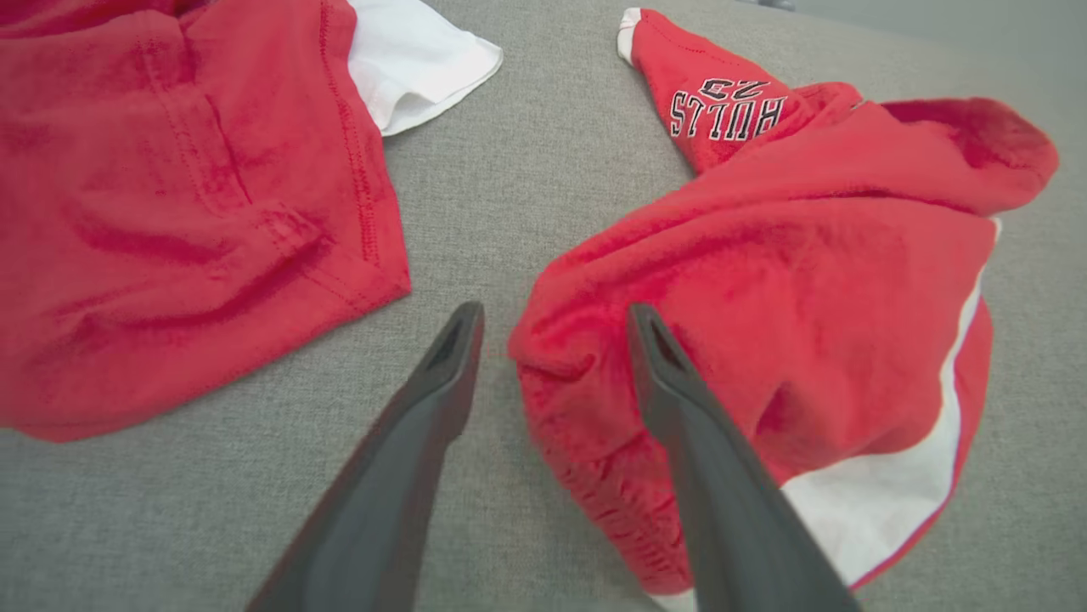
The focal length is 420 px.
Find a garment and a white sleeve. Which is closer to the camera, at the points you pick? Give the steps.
Garment: pixel (805, 260), depth ≈ 12.0 cm
White sleeve: pixel (420, 62), depth ≈ 21.7 cm
Depths: 12.0 < 21.7
Answer: garment
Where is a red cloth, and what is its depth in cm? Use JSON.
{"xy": [201, 240], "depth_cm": 14.6}
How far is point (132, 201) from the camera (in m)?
0.147
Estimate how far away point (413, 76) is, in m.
0.213
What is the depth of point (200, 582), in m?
0.131
